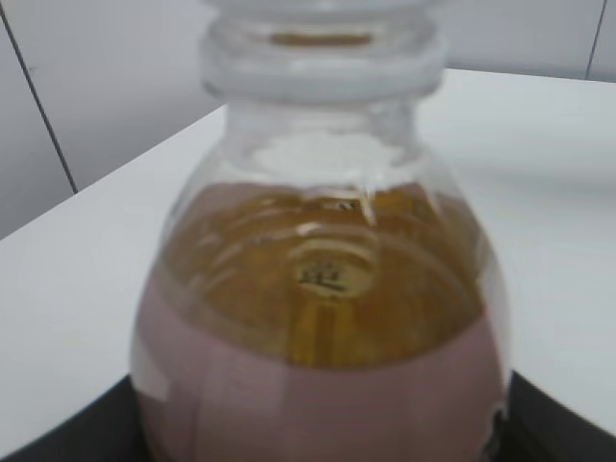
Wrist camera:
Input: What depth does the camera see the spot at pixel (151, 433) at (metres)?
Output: About 0.079 m.
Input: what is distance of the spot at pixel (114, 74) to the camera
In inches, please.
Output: About 20.4 in.
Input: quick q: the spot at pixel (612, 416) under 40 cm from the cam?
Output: Yes.
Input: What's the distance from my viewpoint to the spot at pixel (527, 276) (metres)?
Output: About 0.306 m.
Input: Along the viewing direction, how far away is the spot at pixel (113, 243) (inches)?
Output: About 14.8 in.
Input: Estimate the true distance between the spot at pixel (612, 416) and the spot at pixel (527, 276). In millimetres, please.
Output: About 98 mm.
